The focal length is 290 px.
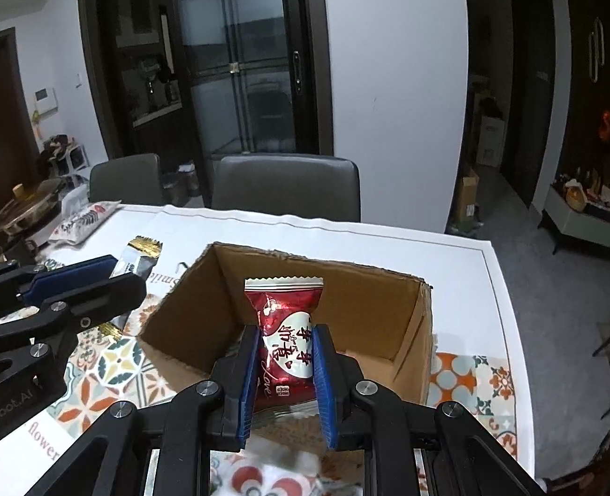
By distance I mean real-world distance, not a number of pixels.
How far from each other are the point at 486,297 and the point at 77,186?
235.4 centimetres

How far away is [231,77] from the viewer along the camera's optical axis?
1285 mm

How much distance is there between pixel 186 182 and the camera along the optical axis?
229.6 centimetres

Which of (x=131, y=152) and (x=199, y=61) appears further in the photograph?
(x=131, y=152)

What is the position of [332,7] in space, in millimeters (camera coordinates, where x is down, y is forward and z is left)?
(-992, 888, -134)

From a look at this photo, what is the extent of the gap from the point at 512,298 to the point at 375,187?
1.01 metres

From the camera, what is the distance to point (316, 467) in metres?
0.24

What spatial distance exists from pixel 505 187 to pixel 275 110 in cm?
246.5

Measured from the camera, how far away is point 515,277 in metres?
1.44

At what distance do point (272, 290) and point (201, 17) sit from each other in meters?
1.64

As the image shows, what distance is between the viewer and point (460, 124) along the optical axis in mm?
1055

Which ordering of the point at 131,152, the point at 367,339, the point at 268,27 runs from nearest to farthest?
the point at 367,339
the point at 268,27
the point at 131,152

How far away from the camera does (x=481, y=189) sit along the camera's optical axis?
7.788 ft

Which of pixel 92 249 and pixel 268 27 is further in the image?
pixel 268 27

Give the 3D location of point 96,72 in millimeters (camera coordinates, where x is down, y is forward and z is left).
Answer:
(-1186, 1272, 1343)

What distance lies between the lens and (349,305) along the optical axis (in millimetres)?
300

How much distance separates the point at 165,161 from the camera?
2202 millimetres
